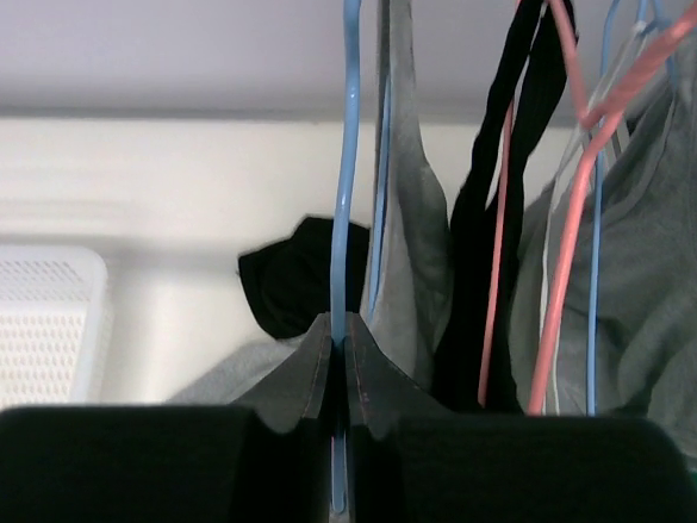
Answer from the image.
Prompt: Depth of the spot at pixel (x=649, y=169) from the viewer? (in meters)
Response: The camera is 0.295 m from the spot at pixel (x=649, y=169).

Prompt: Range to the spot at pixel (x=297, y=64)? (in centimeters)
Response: 60.0 cm or so.

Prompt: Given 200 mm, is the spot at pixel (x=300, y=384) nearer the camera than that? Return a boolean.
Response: true

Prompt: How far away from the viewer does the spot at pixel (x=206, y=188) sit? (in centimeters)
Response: Somewhere near 61.5 cm.

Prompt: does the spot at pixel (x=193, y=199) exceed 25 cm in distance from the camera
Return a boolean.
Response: true

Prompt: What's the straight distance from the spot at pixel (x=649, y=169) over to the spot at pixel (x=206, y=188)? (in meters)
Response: They're about 0.497 m apart.

